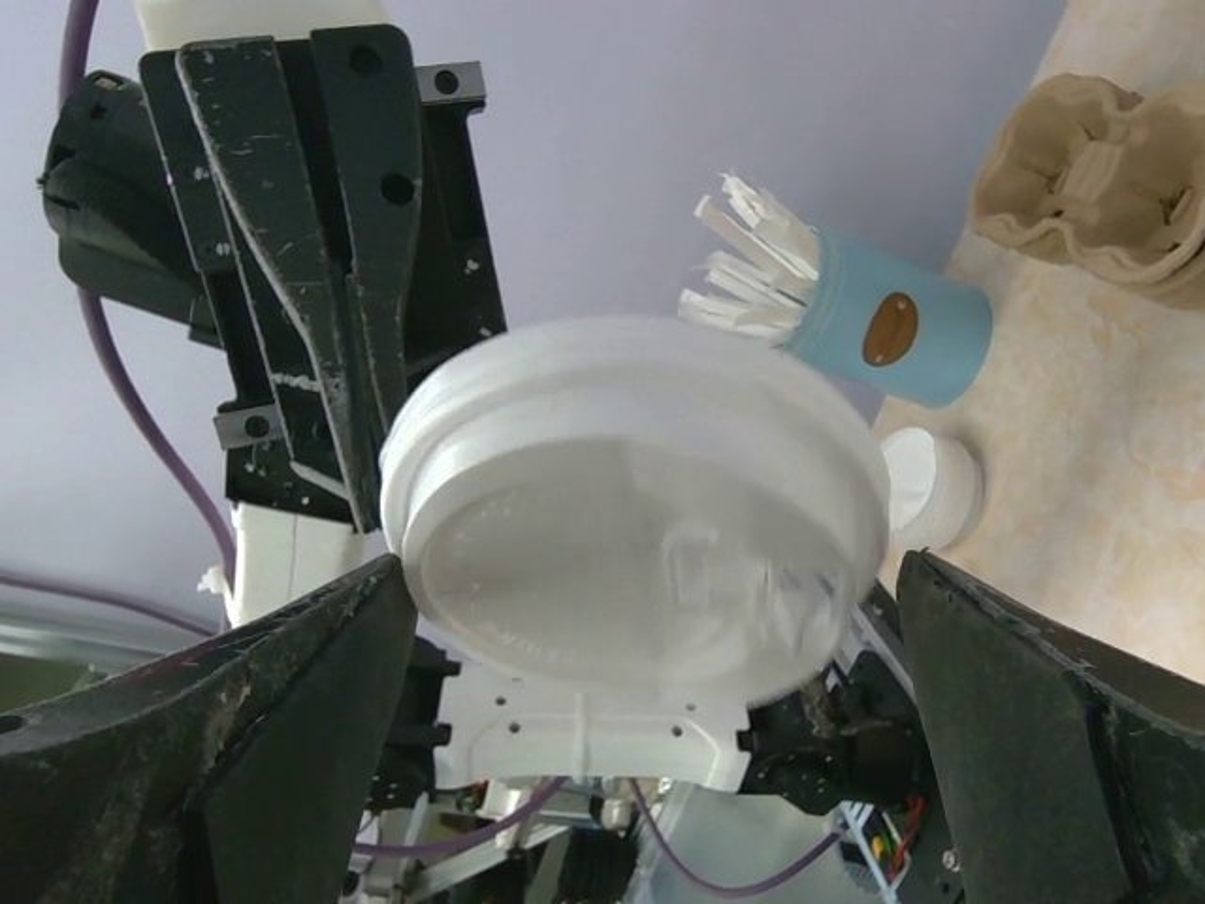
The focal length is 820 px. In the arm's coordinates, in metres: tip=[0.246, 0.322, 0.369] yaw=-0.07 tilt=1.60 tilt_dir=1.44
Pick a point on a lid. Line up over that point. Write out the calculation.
Lid: pixel (635, 481)
Where the gripper would land: right of the picture
Error right in the picture ≈ 0.031 m (measured in the arm's xy plane; from this camera angle, the point appears left of the landing spot)
Error up in the picture ≈ -0.012 m
Picture right, in the arm's axes = (cos(yaw), sin(yaw)) = (cos(-0.07), sin(-0.07)) = (0.998, -0.070)
Picture up, in the arm's axes = (-sin(yaw), cos(yaw)) = (0.070, 0.998)
Move = error right · picture right + error up · picture up = 0.031 · (0.998, -0.070) + (-0.012) · (0.070, 0.998) = (0.030, -0.014) m
Target = tip + move = (0.246, 0.322) + (0.030, -0.014) = (0.276, 0.308) m
Length of the move = √(0.030² + (-0.014)²) = 0.033 m
Already lined up (within 0.02 m)? 0.033 ≥ 0.02, so no
